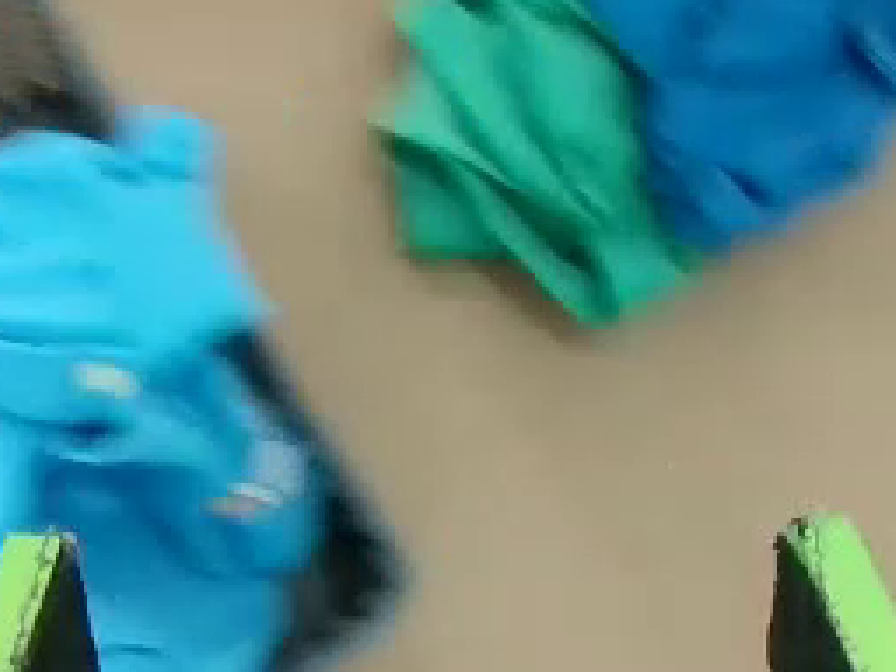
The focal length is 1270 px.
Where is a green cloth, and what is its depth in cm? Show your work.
Location: (512, 120)
Endpoints: (396, 178), (635, 89)
Apparent span = √((635 − 396)² + (178 − 89)²) = 255 px
Physical span ≈ 11.0 cm
Depth = focal length × physical span ÷ apparent span = 1270 × 11.0 ÷ 255 = 54.8 cm
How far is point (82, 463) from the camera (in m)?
0.423
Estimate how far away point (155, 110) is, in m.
0.577
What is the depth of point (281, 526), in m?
0.445
